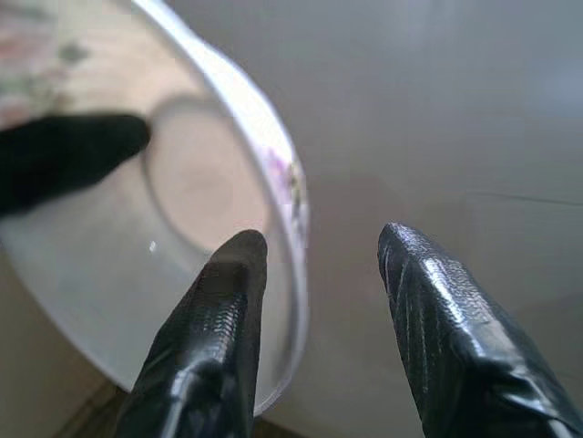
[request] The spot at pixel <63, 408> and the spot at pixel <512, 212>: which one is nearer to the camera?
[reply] The spot at pixel <512, 212>.
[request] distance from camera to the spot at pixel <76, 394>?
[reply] 0.930 metres.
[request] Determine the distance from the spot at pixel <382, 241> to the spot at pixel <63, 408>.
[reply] 1.105 metres.
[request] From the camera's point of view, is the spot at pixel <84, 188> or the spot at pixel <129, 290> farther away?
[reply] The spot at pixel <129, 290>.
